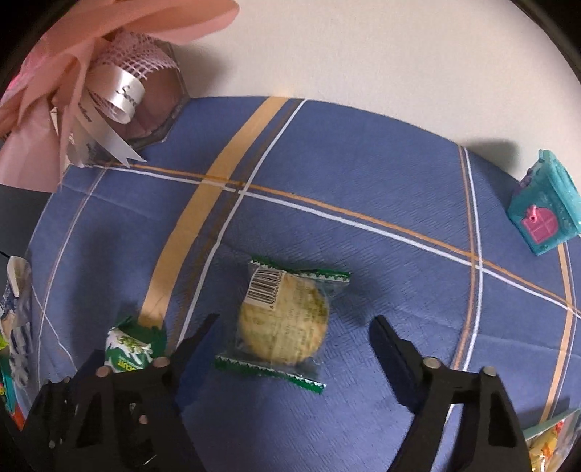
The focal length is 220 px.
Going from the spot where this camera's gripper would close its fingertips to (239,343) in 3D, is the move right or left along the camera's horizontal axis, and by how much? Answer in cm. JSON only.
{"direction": "left", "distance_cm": 3.4}

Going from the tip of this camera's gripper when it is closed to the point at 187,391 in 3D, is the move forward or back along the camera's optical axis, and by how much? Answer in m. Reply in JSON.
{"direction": "back", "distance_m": 0.063}

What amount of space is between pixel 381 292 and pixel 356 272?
2.0cm

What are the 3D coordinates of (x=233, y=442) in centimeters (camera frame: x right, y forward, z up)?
(-4.0, 10.4, -12.3)

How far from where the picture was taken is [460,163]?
17.2cm

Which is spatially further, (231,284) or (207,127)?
(207,127)

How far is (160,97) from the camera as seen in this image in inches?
7.10

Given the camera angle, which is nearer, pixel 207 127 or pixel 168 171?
pixel 168 171

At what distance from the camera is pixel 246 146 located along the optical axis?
0.616ft

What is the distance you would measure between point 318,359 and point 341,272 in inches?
2.18

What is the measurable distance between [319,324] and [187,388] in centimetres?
7.3

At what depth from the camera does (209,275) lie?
0.474 feet

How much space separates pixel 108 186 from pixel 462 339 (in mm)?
385

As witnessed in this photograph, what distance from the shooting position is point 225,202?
0.165 meters

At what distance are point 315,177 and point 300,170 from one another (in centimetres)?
1.4

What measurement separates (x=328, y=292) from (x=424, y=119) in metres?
0.218

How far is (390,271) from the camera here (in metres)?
0.137

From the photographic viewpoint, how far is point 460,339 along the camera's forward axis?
0.116 m

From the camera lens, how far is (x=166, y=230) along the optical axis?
16.1 cm

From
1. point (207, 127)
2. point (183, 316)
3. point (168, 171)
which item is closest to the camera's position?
point (183, 316)

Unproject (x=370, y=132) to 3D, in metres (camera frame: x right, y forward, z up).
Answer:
(0.075, 0.187, 0.120)

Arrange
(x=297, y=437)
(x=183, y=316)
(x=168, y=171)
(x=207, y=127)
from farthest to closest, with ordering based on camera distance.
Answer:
(x=207, y=127)
(x=168, y=171)
(x=183, y=316)
(x=297, y=437)

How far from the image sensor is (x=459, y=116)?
156mm

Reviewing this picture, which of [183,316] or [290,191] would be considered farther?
[290,191]

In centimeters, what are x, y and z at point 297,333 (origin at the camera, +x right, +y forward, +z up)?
(0.2, 11.2, -4.1)

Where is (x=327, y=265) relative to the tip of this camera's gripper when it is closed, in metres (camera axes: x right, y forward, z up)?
(0.020, 0.013, 0.029)

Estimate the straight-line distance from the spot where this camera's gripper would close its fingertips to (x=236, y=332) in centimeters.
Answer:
3.8
